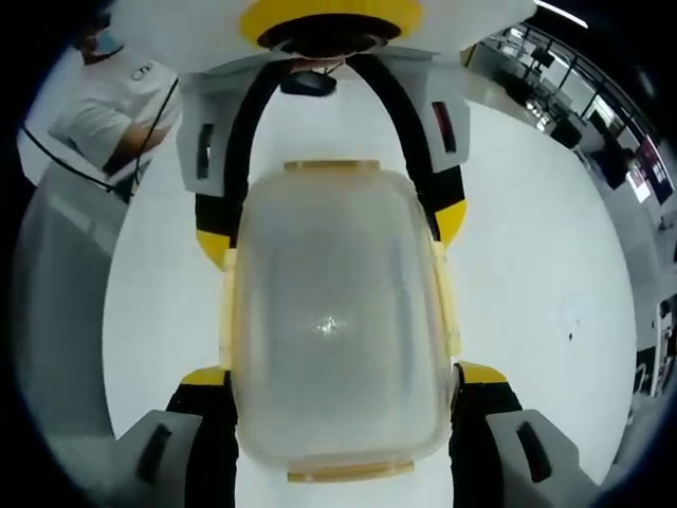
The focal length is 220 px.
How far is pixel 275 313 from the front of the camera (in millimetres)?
151

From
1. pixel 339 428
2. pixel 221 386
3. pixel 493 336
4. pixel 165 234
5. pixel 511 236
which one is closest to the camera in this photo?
pixel 221 386

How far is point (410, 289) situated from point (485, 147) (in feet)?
0.976

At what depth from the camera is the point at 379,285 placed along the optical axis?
0.162 metres

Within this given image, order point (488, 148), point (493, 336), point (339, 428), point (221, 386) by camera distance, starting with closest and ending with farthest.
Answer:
1. point (221, 386)
2. point (339, 428)
3. point (493, 336)
4. point (488, 148)

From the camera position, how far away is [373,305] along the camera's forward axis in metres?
0.157

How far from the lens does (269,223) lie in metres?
0.172

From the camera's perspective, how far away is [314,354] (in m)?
0.144

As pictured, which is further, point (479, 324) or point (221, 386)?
point (479, 324)

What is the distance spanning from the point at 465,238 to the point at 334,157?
0.167m

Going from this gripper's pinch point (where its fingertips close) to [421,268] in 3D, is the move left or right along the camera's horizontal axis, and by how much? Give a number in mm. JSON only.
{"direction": "right", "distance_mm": 51}

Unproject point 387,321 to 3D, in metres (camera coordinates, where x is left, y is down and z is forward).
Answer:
(-0.033, 0.042, 0.152)

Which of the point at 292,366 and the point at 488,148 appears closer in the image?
the point at 292,366

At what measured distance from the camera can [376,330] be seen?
15.0cm

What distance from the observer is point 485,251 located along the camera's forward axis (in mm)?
201

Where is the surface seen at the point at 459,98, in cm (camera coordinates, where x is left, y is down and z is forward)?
(-5.0, -6.8, 6.6)

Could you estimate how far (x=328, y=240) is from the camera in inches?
6.83

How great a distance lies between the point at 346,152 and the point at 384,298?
6.83 inches

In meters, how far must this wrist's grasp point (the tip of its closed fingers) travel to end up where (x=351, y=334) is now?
0.022

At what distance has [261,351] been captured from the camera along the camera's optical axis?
14.0cm

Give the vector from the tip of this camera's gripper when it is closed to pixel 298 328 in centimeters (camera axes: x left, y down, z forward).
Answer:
(4.1, -0.8, 2.2)

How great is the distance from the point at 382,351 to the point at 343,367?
0.095ft

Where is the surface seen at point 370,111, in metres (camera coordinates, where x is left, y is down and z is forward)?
(-0.044, -0.223, 0.279)

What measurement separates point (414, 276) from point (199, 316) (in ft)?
0.596

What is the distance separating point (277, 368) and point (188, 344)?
0.297ft

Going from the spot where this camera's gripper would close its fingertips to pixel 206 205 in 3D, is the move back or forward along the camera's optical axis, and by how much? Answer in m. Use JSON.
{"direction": "back", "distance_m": 0.033}
